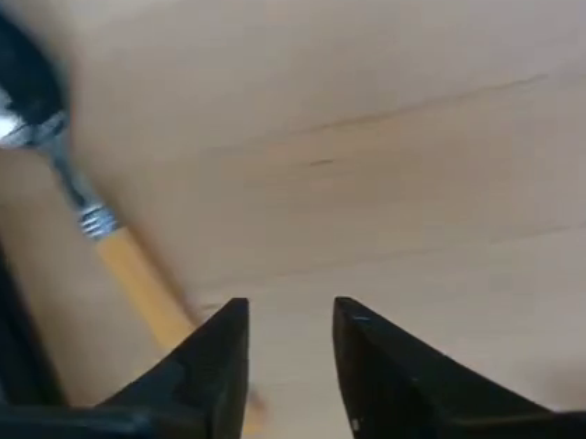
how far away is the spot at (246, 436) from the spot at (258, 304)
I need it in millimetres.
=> 69mm
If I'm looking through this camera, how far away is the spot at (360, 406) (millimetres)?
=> 87mm
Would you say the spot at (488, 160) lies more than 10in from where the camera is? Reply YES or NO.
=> NO
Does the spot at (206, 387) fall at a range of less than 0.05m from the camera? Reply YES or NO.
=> NO
